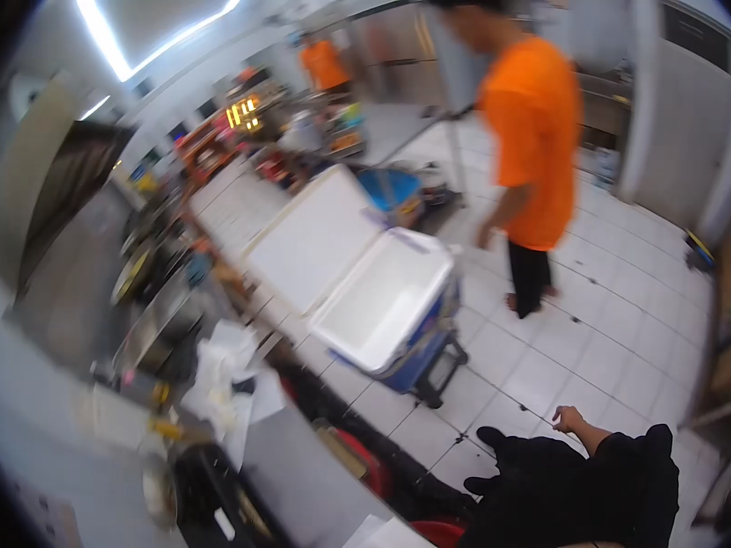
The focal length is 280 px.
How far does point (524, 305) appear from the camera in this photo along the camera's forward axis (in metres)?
1.23

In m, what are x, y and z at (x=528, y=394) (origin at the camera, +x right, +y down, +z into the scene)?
(0.790, 0.598, 1.118)

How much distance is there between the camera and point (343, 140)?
149.8 centimetres

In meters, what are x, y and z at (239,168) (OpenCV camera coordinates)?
(-2.129, -1.740, 4.104)

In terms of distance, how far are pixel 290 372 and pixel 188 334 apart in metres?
0.69

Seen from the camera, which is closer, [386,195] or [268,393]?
[268,393]

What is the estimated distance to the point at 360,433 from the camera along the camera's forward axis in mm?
1208

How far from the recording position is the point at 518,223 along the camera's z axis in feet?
2.63

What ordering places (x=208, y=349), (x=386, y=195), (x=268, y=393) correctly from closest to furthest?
(x=268, y=393) → (x=208, y=349) → (x=386, y=195)

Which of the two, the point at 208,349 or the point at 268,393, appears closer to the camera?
the point at 268,393

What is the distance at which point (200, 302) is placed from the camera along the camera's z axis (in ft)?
3.84

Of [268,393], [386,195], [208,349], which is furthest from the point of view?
[386,195]

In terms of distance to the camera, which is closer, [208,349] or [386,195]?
[208,349]

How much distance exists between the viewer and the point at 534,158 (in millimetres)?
522

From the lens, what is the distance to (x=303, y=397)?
4.676 ft

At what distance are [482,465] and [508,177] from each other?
1.25m

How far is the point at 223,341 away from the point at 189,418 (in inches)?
13.87

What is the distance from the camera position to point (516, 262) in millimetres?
1033

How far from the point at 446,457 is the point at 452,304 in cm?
84.3

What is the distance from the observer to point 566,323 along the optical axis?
1.21m

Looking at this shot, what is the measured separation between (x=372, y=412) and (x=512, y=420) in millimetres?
753

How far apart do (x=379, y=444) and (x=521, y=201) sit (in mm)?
1201

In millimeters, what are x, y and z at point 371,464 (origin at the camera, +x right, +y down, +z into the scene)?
(8, 652, 799)
